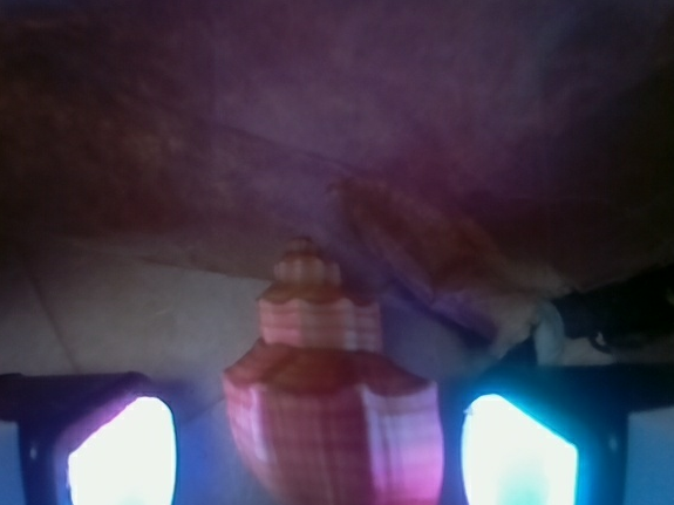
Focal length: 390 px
Q: Distance of point [19, 348] from the lens? In cm, please. Digits only.
A: 7
Q: Any idea how far point [219, 388] is from point [19, 348]? In cm, please. Digits only.
A: 4
Q: What's the 3D distance point [72, 306] to point [152, 353]? In cm, please. Digits only.
A: 2
Q: Estimate the camera's range to point [39, 353]. In cm, please. Digits only.
A: 7
Q: I'd like the distance from the camera to point [72, 306]. In cm, please. Digits only.
A: 8
Q: i need the depth for point [219, 388]
In cm, please. Digits only.
A: 7
Q: At what distance from the camera does point [104, 334] appear? In cm, please. Digits only.
A: 7
Q: Find the depth of point [152, 353]. In cm, please. Digits only.
A: 7
